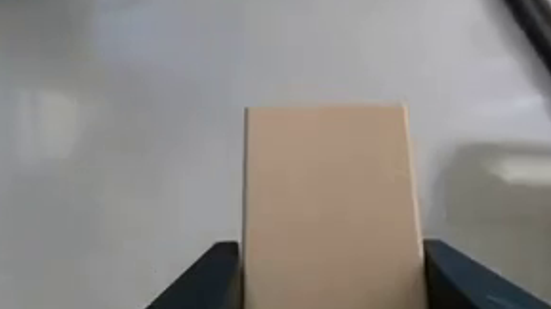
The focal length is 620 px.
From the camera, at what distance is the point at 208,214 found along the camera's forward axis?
0.37 meters

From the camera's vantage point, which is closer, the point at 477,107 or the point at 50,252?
the point at 50,252

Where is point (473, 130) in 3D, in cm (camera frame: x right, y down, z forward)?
(12.9, -1.5, 40.5)

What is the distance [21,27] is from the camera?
44.6 centimetres

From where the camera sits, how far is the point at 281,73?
42.7cm

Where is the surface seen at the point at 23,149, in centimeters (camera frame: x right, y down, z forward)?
(-15.7, -0.3, 39.1)

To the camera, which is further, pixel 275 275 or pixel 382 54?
pixel 382 54

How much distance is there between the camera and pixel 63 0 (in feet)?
1.51

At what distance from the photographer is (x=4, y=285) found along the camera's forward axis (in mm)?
344

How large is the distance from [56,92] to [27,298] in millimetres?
142

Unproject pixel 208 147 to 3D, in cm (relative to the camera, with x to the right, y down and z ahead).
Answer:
(-4.2, -0.4, 39.5)

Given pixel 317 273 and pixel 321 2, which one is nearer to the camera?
pixel 317 273

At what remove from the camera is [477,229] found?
1.173ft

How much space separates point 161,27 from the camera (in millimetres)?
448

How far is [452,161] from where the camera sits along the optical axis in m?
0.31

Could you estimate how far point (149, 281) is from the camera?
347 millimetres

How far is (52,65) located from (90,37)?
3.4 cm

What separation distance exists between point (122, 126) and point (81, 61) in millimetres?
64

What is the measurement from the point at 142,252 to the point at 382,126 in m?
0.28

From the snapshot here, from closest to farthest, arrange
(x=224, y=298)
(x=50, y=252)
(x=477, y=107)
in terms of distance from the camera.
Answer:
(x=224, y=298) → (x=50, y=252) → (x=477, y=107)

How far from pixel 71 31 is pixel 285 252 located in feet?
1.28

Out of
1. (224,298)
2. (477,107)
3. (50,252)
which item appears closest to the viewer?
(224,298)

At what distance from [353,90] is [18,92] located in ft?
0.73
